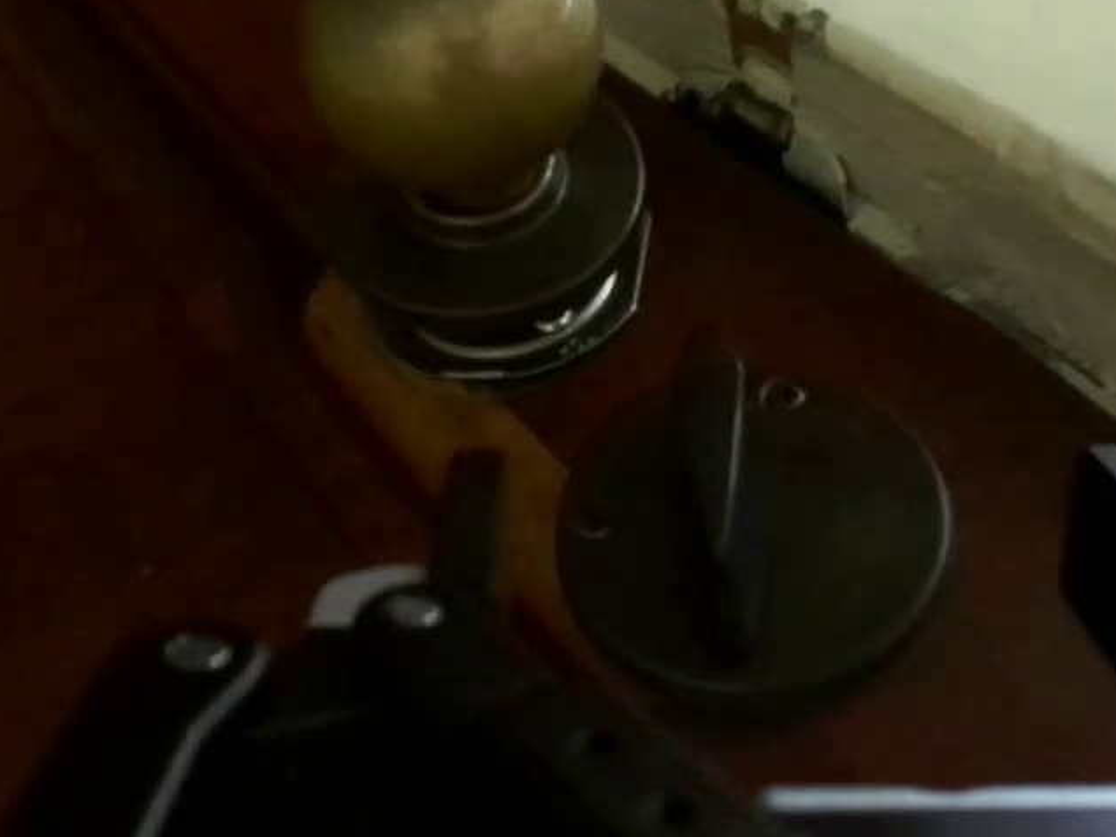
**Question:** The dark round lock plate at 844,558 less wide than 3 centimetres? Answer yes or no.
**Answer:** No

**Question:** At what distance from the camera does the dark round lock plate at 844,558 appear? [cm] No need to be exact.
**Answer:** About 20 centimetres

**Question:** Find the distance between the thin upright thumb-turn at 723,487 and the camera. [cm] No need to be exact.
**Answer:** About 19 centimetres

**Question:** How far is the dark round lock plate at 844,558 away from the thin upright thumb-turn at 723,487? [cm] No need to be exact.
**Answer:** About 3 centimetres

